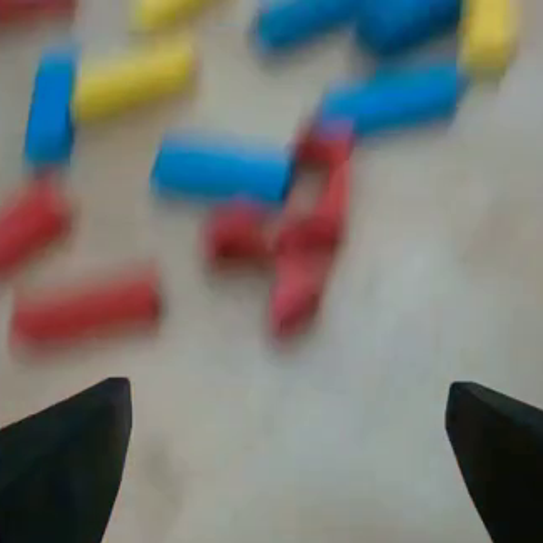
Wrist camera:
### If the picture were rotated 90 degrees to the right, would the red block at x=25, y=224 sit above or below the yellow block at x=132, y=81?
above

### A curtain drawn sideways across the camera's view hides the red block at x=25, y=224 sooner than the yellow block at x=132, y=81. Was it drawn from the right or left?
left

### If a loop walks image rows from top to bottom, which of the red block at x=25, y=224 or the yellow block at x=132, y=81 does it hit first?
the yellow block

